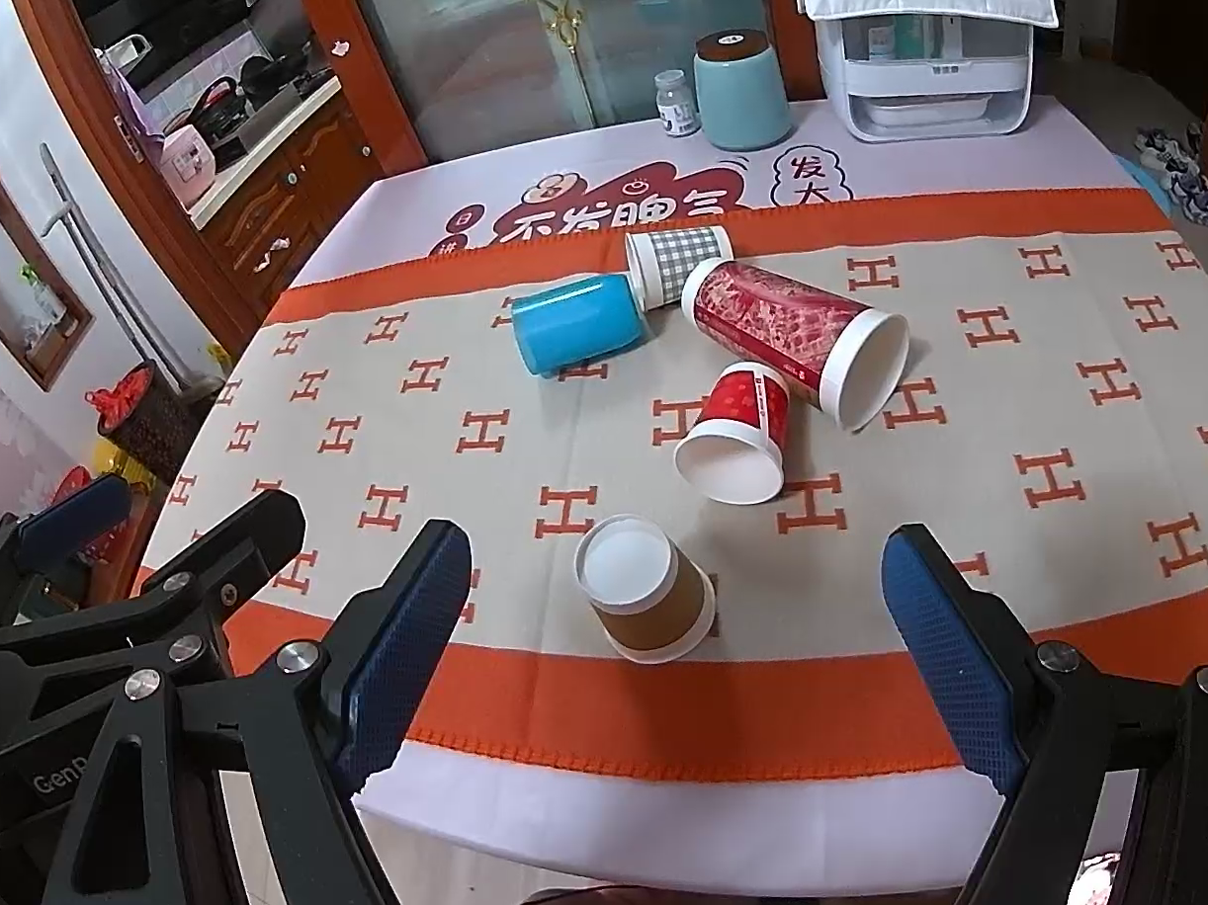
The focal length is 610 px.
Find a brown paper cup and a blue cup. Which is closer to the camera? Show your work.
Brown paper cup: at (651, 601), depth ~ 30.7 cm
Blue cup: at (569, 324), depth ~ 50.7 cm
Compare the depths: 30.7 < 50.7
Closer: brown paper cup
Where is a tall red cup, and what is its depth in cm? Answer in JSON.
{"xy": [844, 351], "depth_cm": 38.6}
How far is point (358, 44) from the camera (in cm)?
78.5
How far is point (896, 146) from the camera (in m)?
0.686
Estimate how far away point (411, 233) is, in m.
0.798
